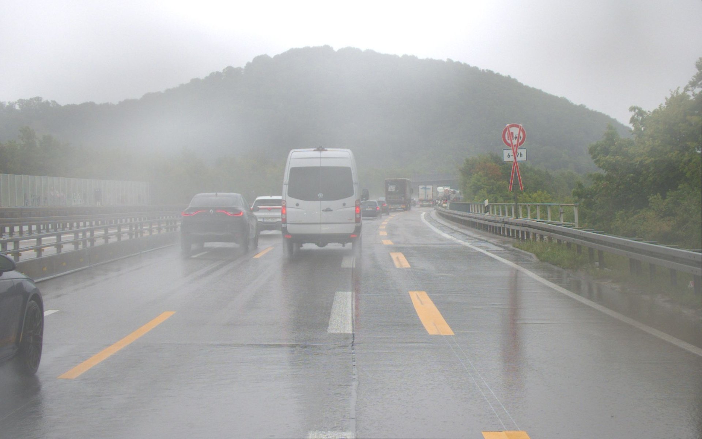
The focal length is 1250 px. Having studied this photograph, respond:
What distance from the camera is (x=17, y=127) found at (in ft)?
123

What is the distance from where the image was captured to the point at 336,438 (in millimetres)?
7895

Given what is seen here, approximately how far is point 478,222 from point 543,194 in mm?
2140

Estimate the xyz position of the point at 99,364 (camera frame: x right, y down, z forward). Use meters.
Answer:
(-2.30, 1.37, 11.57)

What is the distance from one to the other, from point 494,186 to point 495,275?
271 centimetres

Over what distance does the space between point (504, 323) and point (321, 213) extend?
34.2 feet

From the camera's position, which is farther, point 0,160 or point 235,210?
point 0,160

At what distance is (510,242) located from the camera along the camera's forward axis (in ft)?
125

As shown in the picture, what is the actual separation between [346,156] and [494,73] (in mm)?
9761

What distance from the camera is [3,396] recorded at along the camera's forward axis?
9171mm

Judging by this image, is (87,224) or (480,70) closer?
(87,224)

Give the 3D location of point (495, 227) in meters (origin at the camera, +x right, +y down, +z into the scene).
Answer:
(4.50, 0.37, 38.28)

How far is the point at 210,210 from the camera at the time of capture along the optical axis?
32270 millimetres

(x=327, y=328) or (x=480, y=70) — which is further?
(x=480, y=70)

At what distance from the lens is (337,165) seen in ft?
97.7

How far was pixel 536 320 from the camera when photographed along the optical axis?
1499 inches

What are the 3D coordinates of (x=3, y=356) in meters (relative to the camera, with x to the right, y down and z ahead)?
(-2.61, 1.06, 9.46)

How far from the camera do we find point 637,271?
2420 centimetres

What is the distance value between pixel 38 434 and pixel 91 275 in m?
17.8

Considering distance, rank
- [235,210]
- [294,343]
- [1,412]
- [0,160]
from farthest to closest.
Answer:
[0,160] → [235,210] → [294,343] → [1,412]

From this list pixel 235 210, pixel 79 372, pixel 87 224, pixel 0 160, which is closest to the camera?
pixel 79 372

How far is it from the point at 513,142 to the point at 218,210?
1023cm

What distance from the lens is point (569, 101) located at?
37801 mm
